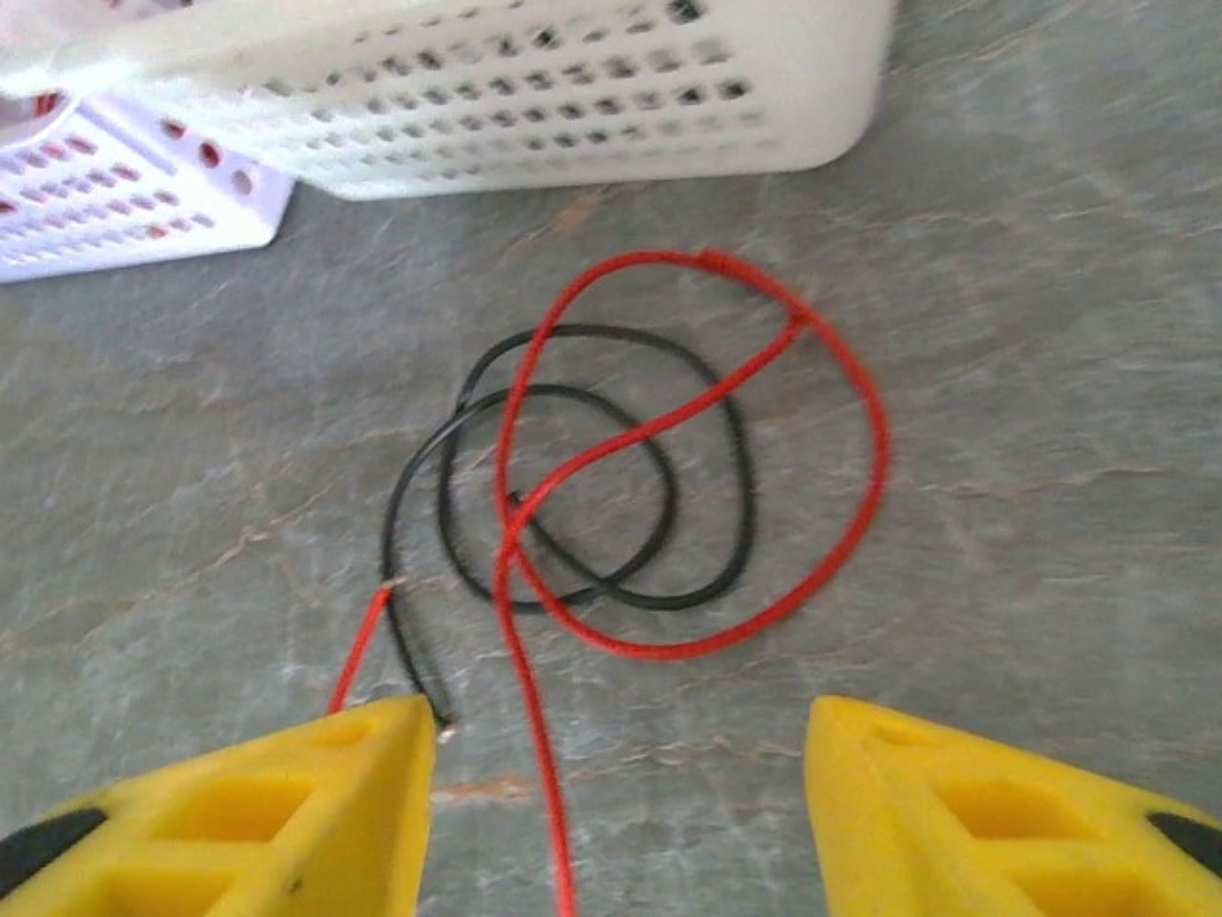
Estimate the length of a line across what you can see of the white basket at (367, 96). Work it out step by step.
Real size ~ 20.0 cm
Opposite edges: (142, 99), (873, 99)
Apparent size = 873 - 142 = 731 px
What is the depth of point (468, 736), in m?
0.19
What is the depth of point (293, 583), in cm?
23.2
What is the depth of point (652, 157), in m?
0.20
